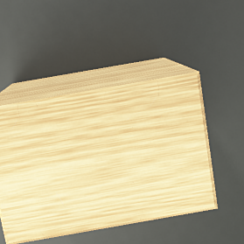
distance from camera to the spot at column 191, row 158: 0.17 metres
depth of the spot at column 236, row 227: 0.27 metres
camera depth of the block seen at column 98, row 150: 0.17 metres
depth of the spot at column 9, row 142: 0.17 metres
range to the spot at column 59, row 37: 0.24 metres
